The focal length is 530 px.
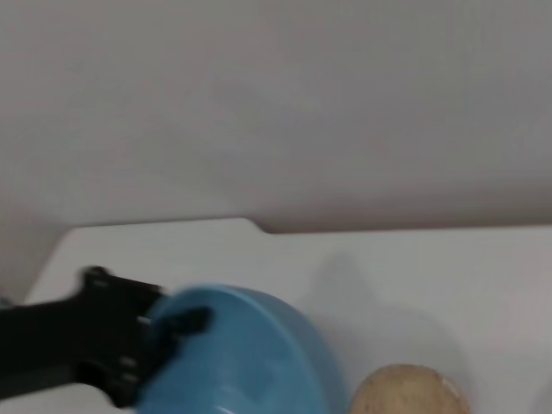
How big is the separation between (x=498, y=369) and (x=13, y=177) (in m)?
0.58

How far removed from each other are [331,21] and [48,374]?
0.26 m

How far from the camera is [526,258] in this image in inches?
14.97

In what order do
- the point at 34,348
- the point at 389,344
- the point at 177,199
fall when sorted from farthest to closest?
the point at 177,199 → the point at 389,344 → the point at 34,348

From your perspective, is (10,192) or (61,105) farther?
(10,192)

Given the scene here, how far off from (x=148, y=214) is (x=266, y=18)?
371 millimetres

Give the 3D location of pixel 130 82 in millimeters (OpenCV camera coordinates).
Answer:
(-120, -103, 443)

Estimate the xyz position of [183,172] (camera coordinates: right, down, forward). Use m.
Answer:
(-0.095, -0.035, 0.548)

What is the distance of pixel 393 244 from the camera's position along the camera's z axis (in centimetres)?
45.5

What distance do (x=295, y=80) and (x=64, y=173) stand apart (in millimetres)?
351

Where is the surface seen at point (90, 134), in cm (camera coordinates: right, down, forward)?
(-18.3, -7.1, 53.2)

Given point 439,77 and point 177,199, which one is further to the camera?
point 177,199

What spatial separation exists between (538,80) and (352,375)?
0.24 meters

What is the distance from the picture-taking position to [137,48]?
1.335ft

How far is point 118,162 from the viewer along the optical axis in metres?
0.56

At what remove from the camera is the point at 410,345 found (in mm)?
393

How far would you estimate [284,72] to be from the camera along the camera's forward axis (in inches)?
15.07

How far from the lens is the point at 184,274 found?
59.9cm

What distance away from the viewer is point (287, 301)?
1.600ft

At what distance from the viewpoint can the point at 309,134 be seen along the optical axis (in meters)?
0.43

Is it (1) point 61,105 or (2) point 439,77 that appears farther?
(1) point 61,105

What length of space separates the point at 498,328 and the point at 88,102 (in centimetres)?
38.5

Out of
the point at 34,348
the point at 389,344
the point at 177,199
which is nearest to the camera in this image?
the point at 34,348
